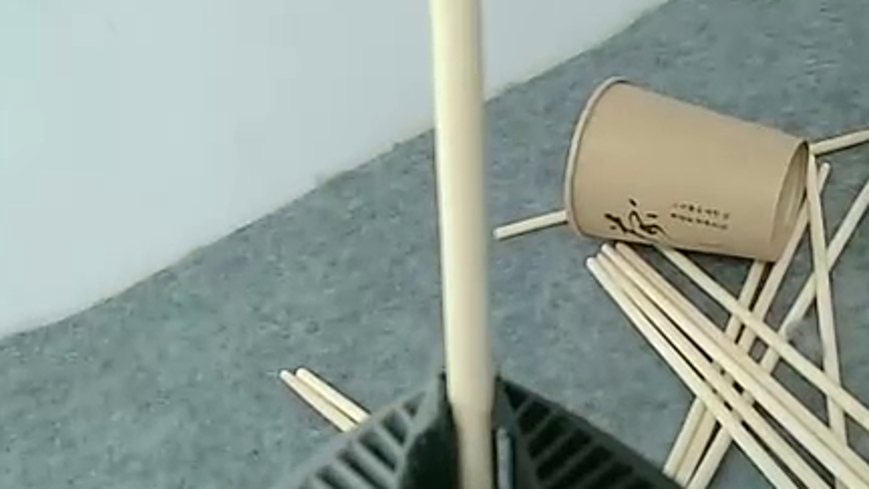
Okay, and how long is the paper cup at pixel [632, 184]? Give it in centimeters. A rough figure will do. 10 centimetres.
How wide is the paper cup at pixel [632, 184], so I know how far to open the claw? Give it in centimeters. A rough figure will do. 6 centimetres.
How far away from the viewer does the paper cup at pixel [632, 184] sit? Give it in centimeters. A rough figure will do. 40 centimetres.
